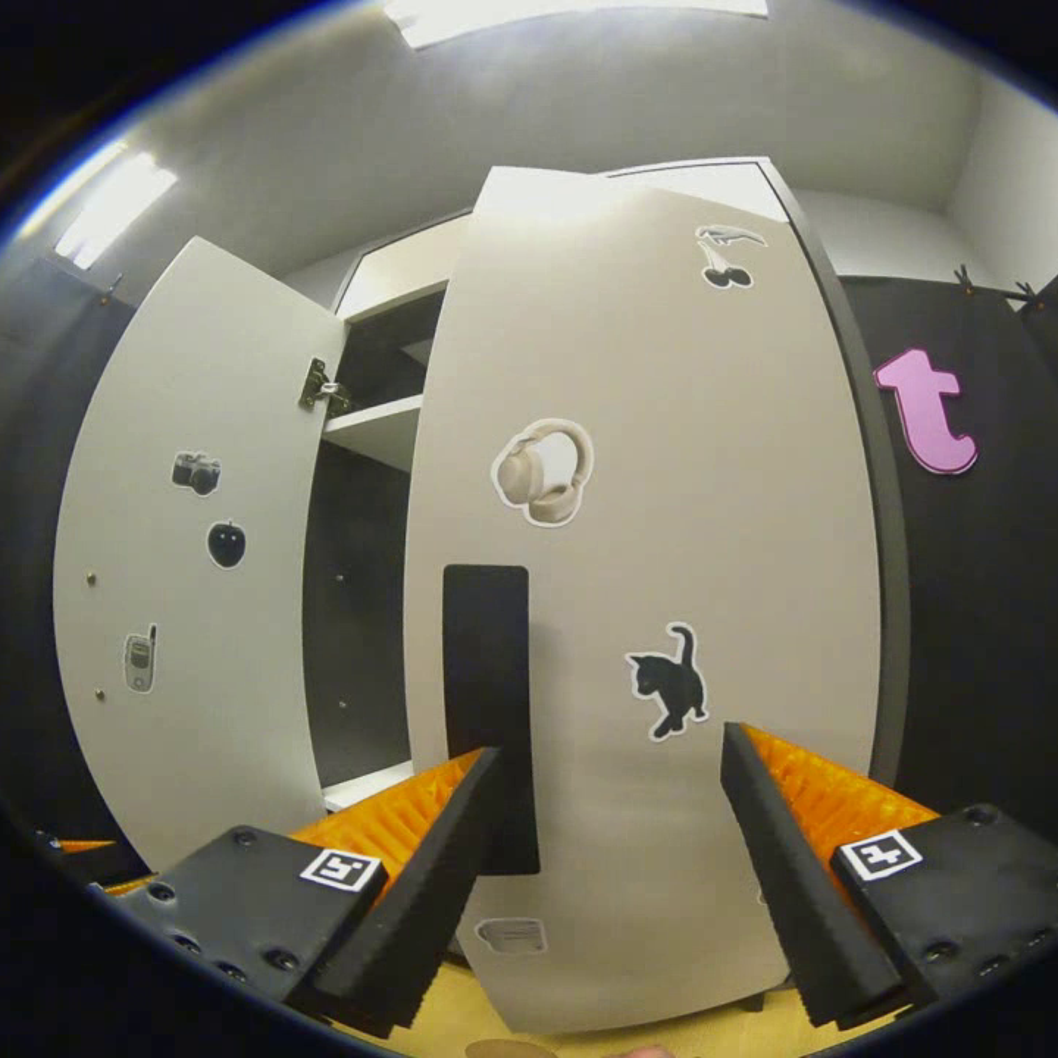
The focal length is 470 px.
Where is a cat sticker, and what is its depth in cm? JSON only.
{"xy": [669, 681], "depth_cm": 21.6}
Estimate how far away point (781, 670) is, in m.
0.22
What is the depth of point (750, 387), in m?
0.24
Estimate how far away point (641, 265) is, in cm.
25.5
